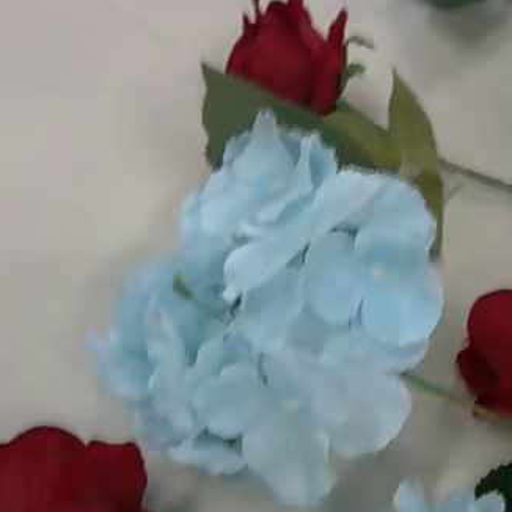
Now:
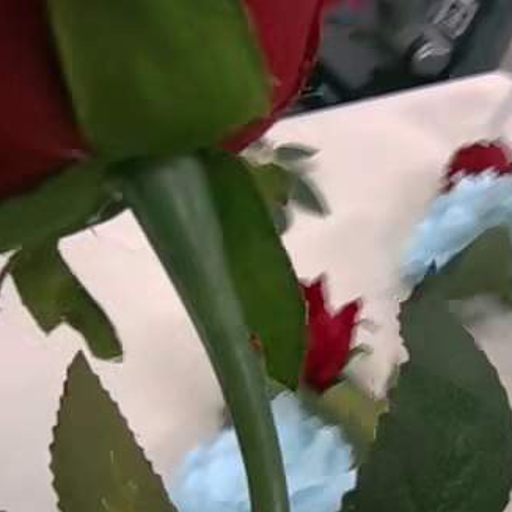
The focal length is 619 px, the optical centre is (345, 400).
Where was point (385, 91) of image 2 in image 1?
out of view
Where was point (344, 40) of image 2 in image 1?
out of view
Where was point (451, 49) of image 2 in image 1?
out of view
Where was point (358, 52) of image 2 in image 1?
out of view
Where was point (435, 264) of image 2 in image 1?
out of view
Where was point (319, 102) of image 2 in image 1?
out of view
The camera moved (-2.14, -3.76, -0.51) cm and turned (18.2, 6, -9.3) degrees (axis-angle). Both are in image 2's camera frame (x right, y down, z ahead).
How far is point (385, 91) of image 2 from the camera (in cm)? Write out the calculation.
In image 1: out of view, so can't triangulate
Depth ~ 225.5 cm
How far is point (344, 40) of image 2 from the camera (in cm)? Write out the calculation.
In image 1: out of view, so can't triangulate
Depth ~ 237.9 cm
